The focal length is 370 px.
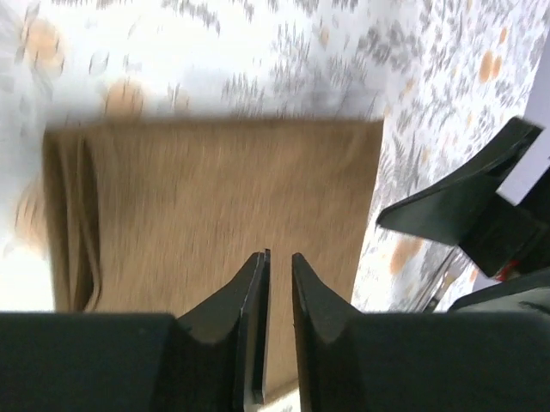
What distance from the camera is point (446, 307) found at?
0.637m

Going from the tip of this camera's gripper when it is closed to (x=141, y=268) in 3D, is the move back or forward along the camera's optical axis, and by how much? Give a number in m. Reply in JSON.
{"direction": "forward", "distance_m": 0.052}

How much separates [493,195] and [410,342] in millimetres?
271

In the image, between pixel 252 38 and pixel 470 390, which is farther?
pixel 252 38

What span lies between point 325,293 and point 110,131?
129 mm

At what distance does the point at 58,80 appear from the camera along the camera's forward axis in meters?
0.152

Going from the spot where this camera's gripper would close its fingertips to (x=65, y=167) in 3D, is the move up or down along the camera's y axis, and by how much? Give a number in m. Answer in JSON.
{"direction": "up", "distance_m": 0.037}

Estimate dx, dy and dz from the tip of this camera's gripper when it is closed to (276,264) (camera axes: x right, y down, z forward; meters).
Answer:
(0.000, 0.023, 0.125)

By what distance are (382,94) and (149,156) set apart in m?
0.215

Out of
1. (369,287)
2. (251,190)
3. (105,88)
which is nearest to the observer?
(105,88)

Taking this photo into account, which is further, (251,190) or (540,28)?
(540,28)

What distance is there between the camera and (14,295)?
0.162 m

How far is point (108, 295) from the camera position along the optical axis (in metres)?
0.192

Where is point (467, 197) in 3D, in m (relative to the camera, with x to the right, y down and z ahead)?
(0.135, -0.006, 0.255)

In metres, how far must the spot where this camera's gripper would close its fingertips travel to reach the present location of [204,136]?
0.091

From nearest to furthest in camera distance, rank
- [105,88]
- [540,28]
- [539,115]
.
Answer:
[105,88] < [540,28] < [539,115]

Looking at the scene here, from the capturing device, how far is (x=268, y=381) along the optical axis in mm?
306

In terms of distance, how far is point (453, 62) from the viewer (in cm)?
39.3

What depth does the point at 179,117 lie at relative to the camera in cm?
19.3

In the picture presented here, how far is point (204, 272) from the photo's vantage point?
233mm

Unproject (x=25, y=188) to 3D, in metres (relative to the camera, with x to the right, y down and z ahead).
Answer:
(-0.103, -0.007, 0.154)

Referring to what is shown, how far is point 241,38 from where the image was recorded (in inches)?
8.08

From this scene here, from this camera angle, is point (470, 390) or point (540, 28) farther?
point (540, 28)

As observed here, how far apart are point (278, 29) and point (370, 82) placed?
0.110 meters

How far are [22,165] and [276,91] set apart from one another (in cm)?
14.3

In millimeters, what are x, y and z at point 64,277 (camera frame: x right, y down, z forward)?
(-99, 34, 174)

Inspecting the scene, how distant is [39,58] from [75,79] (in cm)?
1.4
